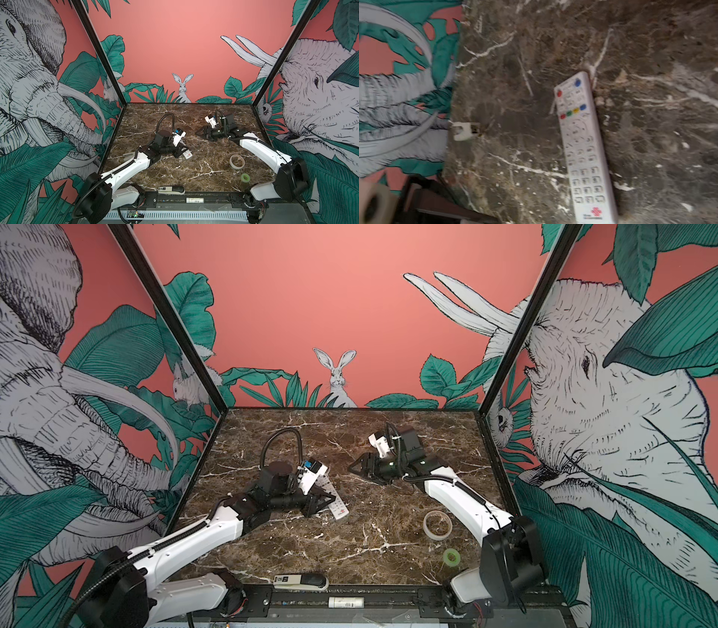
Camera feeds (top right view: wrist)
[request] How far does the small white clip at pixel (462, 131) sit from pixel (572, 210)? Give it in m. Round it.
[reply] about 0.33 m
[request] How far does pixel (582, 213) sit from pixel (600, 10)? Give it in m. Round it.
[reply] about 0.24 m
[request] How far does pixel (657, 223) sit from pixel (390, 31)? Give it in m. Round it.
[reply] about 0.70 m
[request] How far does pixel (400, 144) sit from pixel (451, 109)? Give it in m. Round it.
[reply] about 0.20 m
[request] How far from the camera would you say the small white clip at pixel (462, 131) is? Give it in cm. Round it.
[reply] about 50 cm
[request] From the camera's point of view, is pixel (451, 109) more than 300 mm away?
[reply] yes
